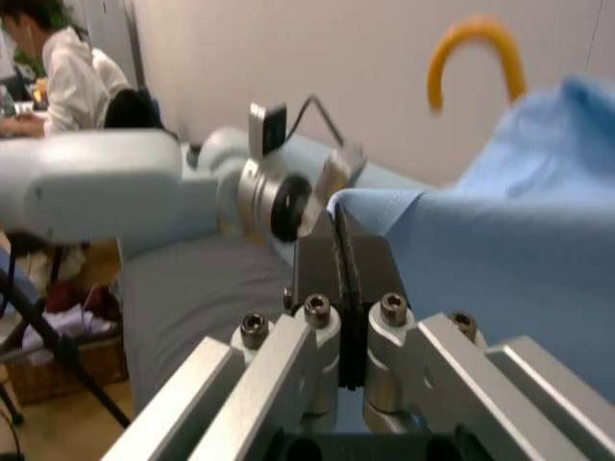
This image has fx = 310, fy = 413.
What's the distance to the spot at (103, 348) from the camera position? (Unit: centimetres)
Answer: 119.4cm
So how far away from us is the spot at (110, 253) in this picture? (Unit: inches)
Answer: 78.3in
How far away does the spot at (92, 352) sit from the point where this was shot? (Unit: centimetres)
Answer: 118.8cm
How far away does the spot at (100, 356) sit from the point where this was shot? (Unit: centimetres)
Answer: 120.0cm
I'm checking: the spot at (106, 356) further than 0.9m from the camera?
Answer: yep
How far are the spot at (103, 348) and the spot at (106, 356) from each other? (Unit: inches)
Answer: 1.2in
